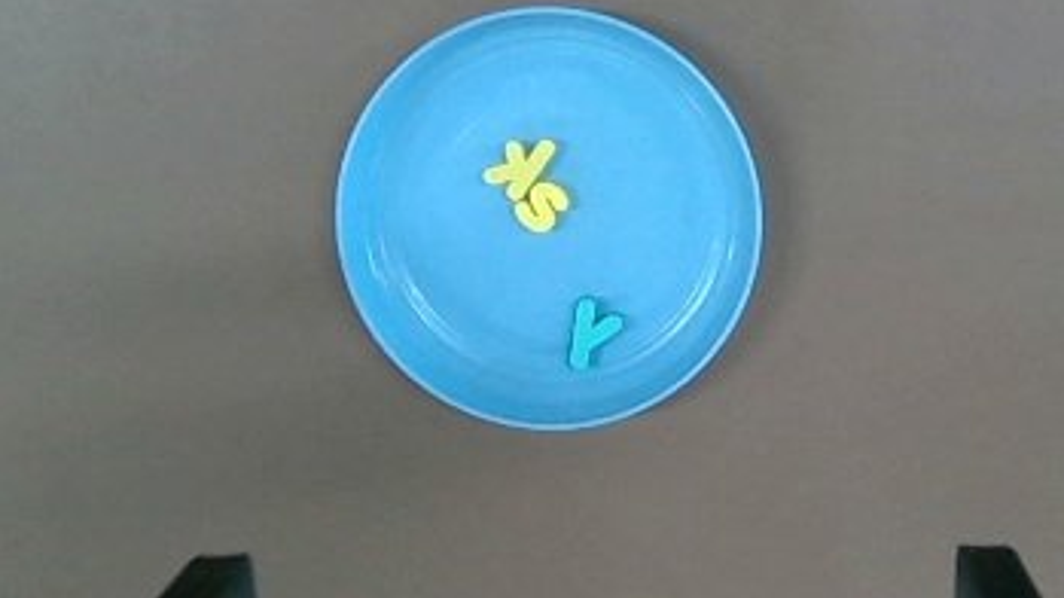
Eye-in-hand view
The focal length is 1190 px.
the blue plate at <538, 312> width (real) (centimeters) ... 20
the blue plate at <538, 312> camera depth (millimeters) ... 567
